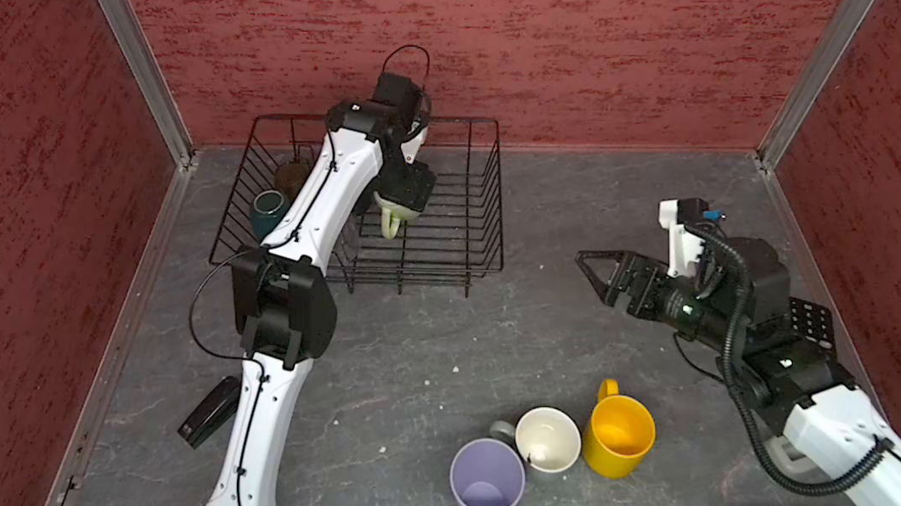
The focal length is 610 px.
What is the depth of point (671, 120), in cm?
121.4
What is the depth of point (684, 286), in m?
0.672
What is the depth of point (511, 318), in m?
1.002
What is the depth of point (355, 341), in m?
0.971
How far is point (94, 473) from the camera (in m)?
0.841
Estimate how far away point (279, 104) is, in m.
1.184
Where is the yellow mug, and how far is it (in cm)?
(619, 433), 86.4 cm
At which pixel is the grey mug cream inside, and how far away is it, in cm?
(550, 437), 85.9 cm
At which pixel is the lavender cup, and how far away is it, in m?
(487, 480), 0.831 m
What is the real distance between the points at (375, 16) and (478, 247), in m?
0.430
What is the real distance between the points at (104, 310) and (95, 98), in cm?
34.2
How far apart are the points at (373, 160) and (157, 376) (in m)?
0.516
